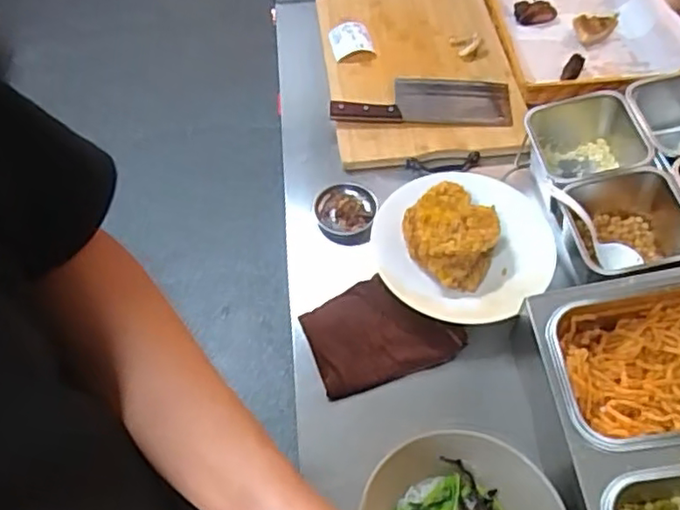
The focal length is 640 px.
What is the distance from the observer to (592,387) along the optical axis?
686 millimetres

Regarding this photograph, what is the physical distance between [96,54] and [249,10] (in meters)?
0.68

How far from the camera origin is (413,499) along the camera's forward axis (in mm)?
690

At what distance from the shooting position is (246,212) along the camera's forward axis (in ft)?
6.50

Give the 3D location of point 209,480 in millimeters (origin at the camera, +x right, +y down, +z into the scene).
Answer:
(-82, 142, 400)

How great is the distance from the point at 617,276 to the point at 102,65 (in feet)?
7.16

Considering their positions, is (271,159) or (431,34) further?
(271,159)

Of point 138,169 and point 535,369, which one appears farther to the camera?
point 138,169

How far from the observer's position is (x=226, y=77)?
2.17 metres

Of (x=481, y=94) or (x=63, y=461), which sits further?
(x=481, y=94)

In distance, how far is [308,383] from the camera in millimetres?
822

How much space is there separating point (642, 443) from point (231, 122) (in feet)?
5.69

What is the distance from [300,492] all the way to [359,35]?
2.951 feet

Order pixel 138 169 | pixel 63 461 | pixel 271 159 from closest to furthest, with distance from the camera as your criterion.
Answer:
1. pixel 63 461
2. pixel 271 159
3. pixel 138 169

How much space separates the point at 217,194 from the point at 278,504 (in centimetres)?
176.0

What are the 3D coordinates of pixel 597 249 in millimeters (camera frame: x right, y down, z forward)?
(334, -7, 834)

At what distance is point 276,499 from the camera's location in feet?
1.28

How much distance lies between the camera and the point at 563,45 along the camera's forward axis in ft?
3.50

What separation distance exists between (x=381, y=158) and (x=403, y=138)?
0.158ft

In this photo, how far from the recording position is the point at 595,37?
105.5 centimetres

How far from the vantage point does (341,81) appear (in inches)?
43.79

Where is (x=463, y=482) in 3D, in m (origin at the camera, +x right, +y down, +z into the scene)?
(0.134, 0.248, 0.697)

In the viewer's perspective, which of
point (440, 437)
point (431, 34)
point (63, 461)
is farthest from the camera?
point (431, 34)
